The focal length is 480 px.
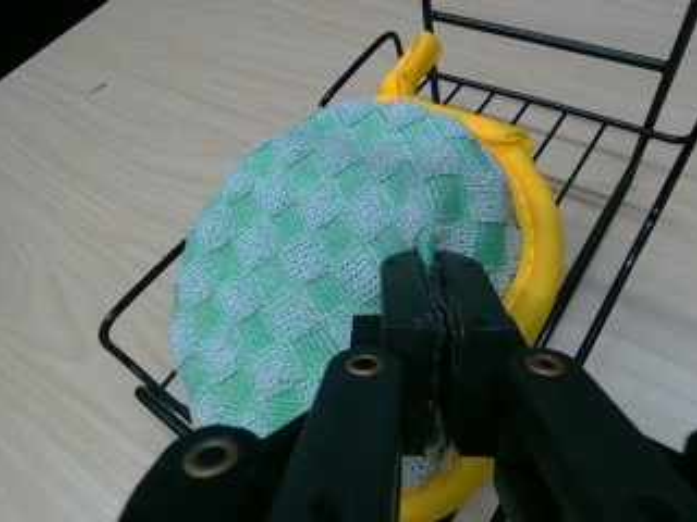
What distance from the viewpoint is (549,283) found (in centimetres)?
12.7

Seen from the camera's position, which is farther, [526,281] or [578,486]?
[526,281]

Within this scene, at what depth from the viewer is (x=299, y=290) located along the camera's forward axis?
0.413ft

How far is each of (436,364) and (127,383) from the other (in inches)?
7.54

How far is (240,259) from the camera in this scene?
14.1cm

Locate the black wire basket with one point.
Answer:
(621,172)

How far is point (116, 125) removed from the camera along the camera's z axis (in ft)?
1.137

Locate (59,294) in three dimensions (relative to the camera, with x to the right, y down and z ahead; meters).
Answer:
(-0.157, 0.019, 0.271)

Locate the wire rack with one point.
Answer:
[621,218]

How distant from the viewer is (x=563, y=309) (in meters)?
0.189

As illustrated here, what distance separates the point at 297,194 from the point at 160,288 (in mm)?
146

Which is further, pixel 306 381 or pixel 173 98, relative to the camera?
pixel 173 98

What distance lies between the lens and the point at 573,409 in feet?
0.195

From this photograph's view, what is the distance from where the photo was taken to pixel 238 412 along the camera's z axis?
0.122m

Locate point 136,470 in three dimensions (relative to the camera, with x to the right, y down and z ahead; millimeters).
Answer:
(-88, 88, 204)

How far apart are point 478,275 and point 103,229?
0.261 metres

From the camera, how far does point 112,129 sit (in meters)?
0.345

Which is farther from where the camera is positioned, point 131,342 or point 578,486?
point 131,342

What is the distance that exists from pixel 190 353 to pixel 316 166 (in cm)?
6.5
